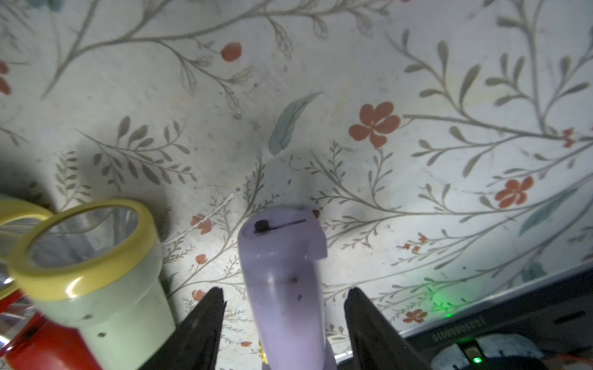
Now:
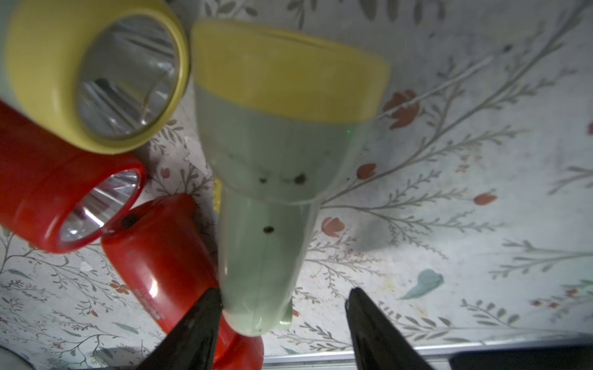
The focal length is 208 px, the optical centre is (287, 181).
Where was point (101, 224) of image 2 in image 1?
[6, 342]
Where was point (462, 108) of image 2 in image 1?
[234, 218]
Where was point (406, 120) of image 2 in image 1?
[207, 228]
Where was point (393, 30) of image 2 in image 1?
[173, 187]
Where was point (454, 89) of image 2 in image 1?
[224, 210]
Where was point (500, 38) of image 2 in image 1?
[231, 185]
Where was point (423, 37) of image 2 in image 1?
[191, 189]
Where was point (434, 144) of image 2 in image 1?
[231, 238]
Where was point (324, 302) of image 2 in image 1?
[224, 349]
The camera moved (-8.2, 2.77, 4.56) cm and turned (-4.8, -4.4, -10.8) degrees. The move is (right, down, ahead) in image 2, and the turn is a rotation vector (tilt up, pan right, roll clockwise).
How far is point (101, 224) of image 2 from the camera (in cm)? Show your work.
Match in image 1: (6, 342)
Lens distortion: small, but non-square pixels can throw off triangulation
Estimated depth ≈ 9.8 cm
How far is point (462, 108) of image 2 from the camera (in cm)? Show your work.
Match in image 1: (234, 218)
Lens distortion: small
Without the rotation = (234, 218) rotated by (4.8, 4.4, 10.8) degrees = (247, 191)
Disparity in x = 247 - 462 = -215 px
Pixels from centre = 247 - 287 = -40 px
Depth = (focal length × move right - pixels from centre × move ahead) / disparity = (208 × (-8.2) - (-40) × 4.56) / (-215) = (-1705.6 - (-182.4)) / (-215) = -1523.2 / (-215) = 7.1 cm
